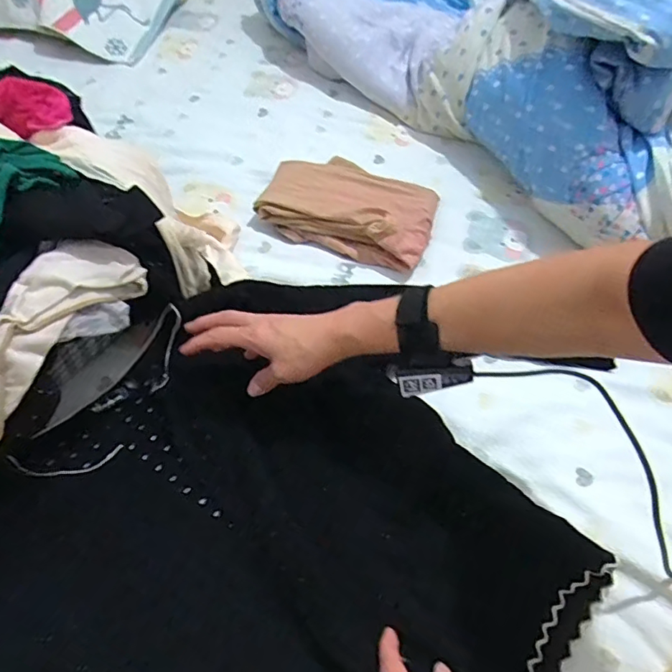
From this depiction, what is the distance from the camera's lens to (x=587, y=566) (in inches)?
18.17

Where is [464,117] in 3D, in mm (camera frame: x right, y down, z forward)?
(204, -346, 813)

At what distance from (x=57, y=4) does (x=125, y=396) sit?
0.91 metres

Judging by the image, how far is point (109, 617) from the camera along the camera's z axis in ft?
1.48

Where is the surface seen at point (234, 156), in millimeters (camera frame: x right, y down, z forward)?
(-167, -295, 845)

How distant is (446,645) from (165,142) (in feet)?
2.69

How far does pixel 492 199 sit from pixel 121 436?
2.021 feet

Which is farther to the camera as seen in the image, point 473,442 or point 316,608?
point 473,442

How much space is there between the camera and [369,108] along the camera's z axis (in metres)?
0.94

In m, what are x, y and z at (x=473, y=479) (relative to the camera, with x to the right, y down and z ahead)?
(0.137, 0.143, 0.514)

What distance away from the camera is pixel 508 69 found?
0.75 meters

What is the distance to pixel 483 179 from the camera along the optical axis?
81.6 centimetres

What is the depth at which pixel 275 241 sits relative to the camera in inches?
29.07

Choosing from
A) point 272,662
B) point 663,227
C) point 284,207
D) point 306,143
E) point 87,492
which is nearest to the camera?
point 272,662

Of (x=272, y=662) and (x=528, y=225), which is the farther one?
(x=528, y=225)

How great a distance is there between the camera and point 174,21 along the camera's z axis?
1140 millimetres

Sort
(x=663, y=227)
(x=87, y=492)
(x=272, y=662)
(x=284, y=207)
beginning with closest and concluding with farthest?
(x=272, y=662), (x=87, y=492), (x=663, y=227), (x=284, y=207)

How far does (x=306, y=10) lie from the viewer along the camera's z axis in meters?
0.93

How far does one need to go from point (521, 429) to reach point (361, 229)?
0.33 metres

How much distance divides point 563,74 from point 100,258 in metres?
0.62

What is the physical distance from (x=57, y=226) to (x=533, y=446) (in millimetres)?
527

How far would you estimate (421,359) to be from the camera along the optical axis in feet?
1.50
